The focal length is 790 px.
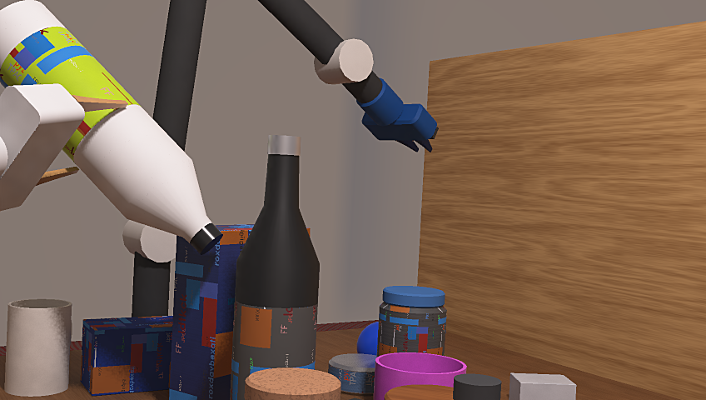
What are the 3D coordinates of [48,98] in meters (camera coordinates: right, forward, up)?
(-0.254, 0.664, 0.085)

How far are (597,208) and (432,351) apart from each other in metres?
0.43

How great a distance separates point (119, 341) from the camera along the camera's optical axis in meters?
0.93

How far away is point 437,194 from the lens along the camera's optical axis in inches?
57.33

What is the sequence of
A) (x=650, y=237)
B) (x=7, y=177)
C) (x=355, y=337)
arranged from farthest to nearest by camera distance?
(x=355, y=337) → (x=650, y=237) → (x=7, y=177)

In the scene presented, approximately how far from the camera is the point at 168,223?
2.565ft

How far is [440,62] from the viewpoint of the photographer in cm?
145.9

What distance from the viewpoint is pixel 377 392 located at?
733 millimetres

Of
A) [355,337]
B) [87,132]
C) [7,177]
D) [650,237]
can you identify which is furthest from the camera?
[355,337]

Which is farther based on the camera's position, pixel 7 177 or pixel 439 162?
pixel 439 162

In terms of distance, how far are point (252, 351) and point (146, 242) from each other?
1.212 feet

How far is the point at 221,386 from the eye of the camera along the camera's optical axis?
83.4 centimetres

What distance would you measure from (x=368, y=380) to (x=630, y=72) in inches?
22.24

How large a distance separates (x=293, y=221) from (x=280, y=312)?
3.20 inches

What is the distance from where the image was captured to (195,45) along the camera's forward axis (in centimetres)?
104.8

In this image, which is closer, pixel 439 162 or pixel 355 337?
pixel 355 337

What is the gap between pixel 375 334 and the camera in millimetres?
1073

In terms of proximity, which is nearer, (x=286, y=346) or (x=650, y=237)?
(x=286, y=346)

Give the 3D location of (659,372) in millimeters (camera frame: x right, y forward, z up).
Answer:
(411, 1065, -232)

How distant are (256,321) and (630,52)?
27.94 inches

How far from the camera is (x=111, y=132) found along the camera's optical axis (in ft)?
2.53

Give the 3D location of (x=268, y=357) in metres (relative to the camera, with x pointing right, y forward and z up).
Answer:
(-0.074, 0.692, -0.138)

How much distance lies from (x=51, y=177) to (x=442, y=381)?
0.42 meters
